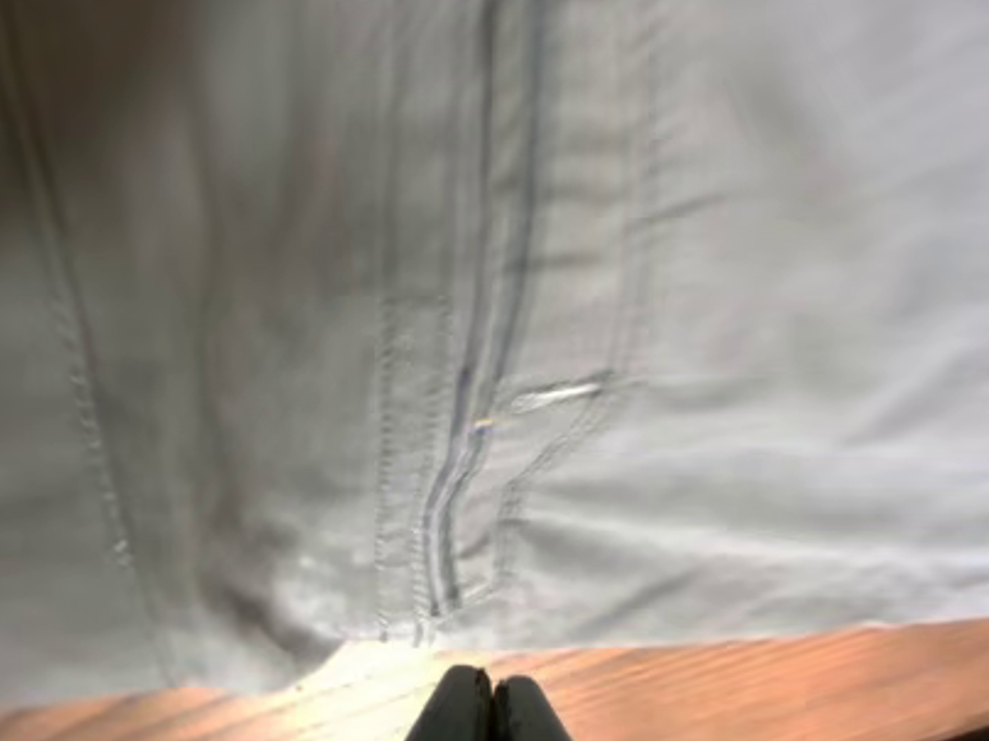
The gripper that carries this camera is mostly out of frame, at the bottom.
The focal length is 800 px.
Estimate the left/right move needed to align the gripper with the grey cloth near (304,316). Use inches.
left 1.3 inches
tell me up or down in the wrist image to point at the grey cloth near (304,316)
up
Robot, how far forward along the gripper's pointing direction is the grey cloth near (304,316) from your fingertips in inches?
2.6 inches
